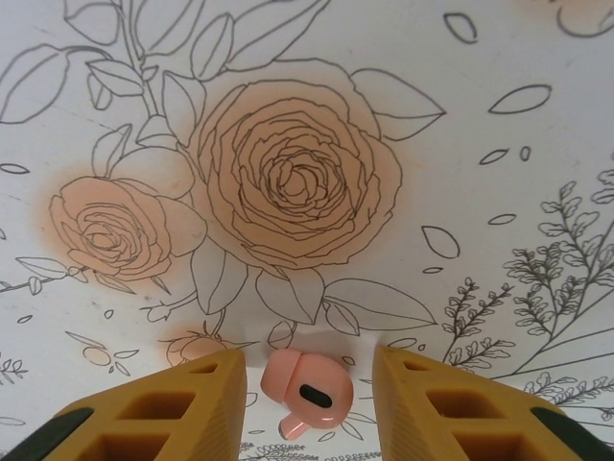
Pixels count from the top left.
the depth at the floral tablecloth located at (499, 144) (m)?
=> 0.062 metres.
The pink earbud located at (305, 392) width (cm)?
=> 1.8 centimetres.
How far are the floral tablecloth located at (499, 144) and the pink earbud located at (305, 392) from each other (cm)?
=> 6.5 centimetres.
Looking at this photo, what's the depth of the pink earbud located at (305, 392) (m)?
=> 0.085 metres.
